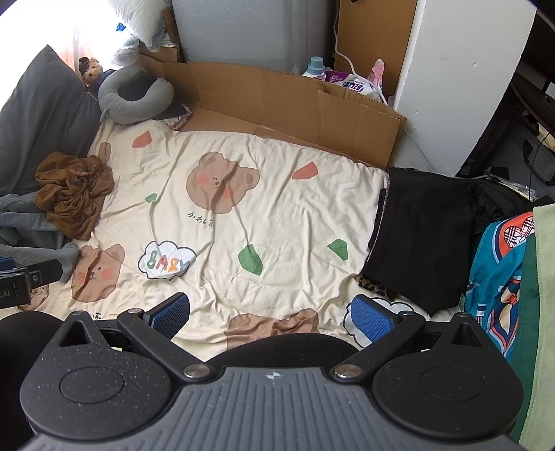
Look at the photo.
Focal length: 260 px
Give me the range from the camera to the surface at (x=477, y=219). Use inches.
roughly 19.9 in
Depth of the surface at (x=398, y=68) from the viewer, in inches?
roughly 26.6 in
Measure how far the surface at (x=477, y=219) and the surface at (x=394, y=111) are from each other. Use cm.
roughly 34.7 cm
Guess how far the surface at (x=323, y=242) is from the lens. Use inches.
roughly 23.3 in
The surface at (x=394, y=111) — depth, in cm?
roughly 52.7 cm
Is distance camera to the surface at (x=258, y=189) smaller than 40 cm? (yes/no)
no
